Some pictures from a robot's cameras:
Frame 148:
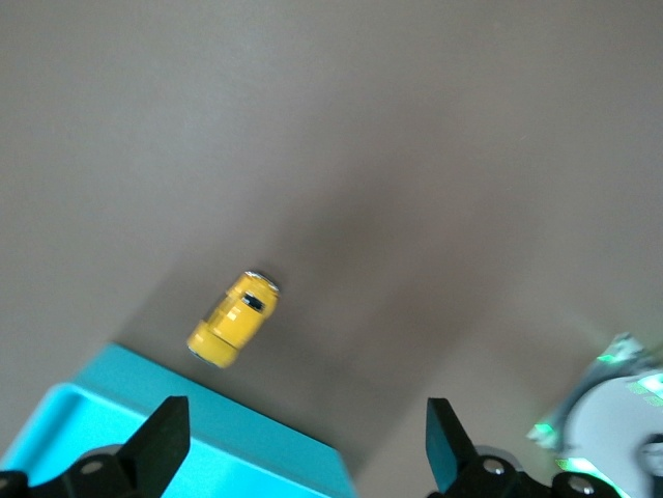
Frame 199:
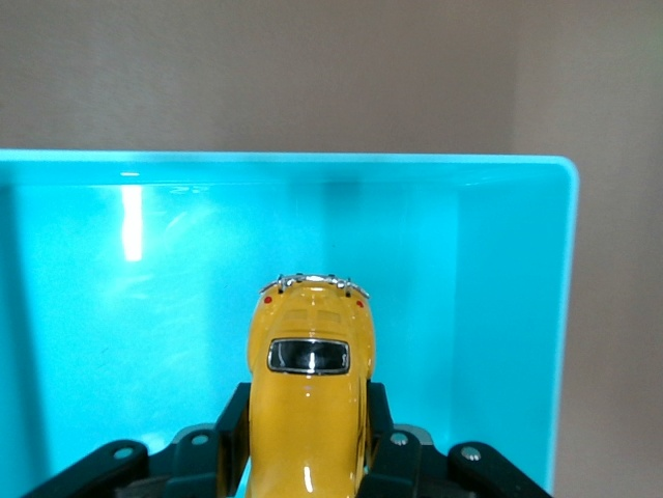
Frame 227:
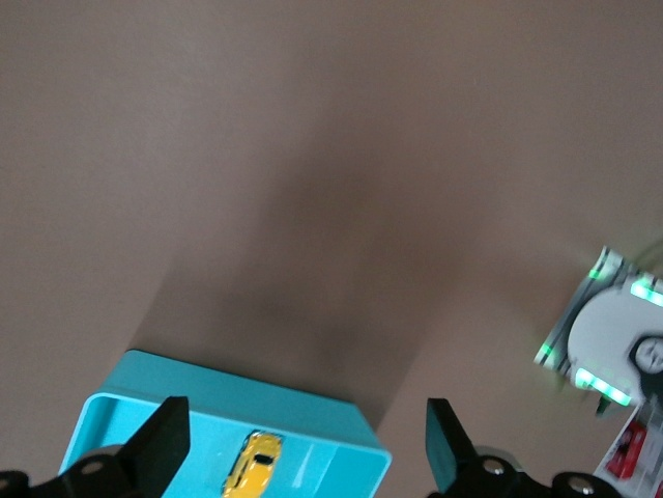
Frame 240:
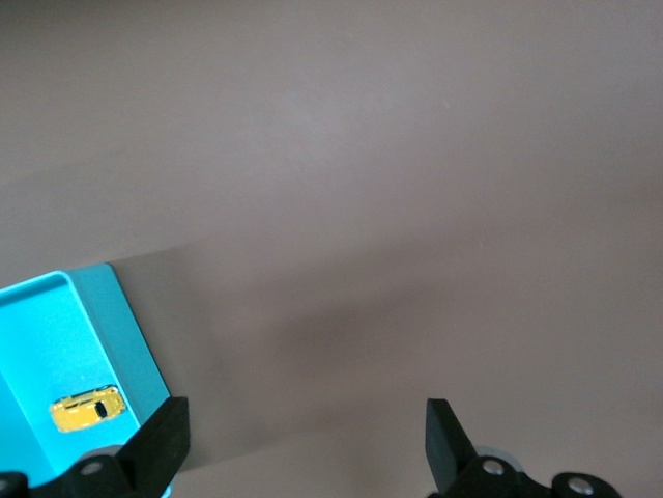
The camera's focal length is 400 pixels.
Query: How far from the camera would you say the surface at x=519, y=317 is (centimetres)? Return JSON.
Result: {"answer_cm": 55.6}
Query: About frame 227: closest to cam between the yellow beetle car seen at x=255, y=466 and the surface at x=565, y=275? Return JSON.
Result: {"answer": "yellow beetle car seen at x=255, y=466"}
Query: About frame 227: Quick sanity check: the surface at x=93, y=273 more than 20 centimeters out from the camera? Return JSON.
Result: {"answer": true}
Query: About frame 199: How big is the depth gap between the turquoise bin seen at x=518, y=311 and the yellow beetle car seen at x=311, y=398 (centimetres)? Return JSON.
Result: {"answer_cm": 9.9}
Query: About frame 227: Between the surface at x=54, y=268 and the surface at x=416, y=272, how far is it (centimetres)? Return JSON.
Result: {"answer_cm": 36.6}
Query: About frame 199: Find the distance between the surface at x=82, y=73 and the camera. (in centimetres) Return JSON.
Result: {"answer_cm": 21.3}
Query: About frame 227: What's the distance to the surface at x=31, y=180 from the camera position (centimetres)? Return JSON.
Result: {"answer_cm": 33.9}
